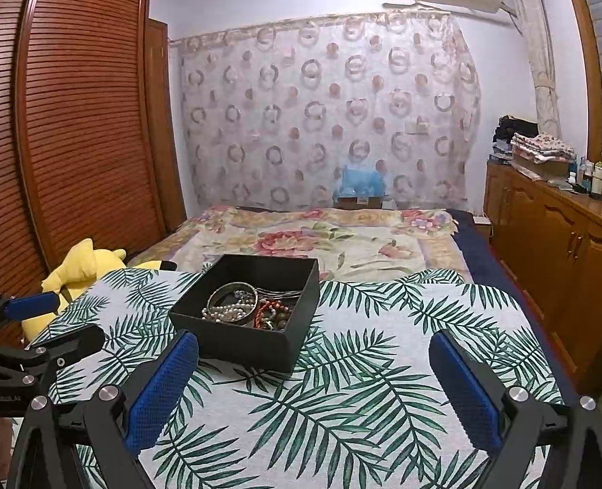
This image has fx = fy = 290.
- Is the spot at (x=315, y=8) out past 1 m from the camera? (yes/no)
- Yes.
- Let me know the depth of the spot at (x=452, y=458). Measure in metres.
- 0.15 m.
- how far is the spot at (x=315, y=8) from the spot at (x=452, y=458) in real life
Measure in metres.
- 2.40 m.
